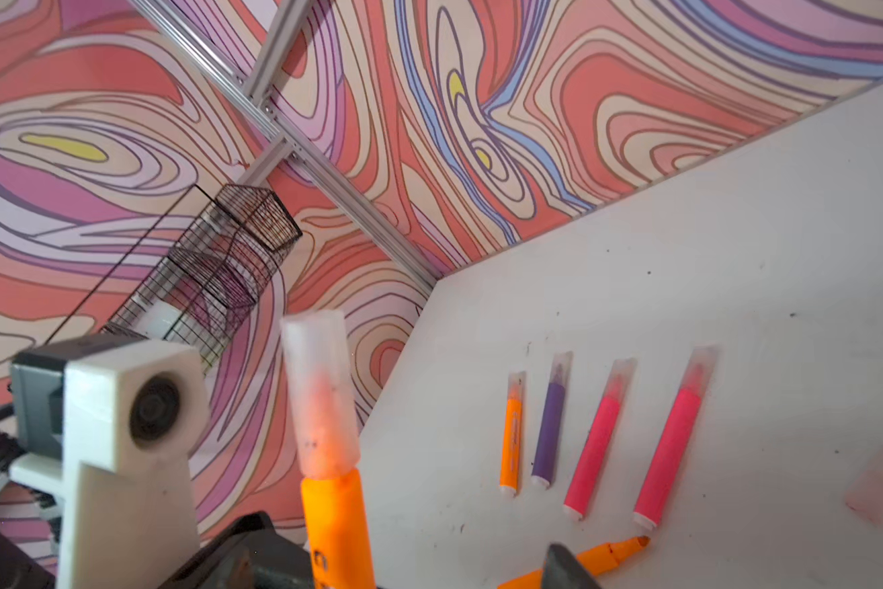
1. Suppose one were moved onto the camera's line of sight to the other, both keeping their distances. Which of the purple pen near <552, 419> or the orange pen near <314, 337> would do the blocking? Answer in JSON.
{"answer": "the orange pen"}
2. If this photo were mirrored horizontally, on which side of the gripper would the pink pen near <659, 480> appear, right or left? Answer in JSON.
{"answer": "left"}
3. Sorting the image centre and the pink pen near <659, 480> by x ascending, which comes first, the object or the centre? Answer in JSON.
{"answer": "the centre"}
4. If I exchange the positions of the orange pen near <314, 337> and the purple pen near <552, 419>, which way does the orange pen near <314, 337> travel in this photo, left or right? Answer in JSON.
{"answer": "right"}
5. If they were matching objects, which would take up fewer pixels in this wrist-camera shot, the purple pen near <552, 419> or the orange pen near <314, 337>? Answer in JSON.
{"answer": "the purple pen"}
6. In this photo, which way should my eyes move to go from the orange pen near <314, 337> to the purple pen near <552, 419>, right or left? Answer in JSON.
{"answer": "right"}
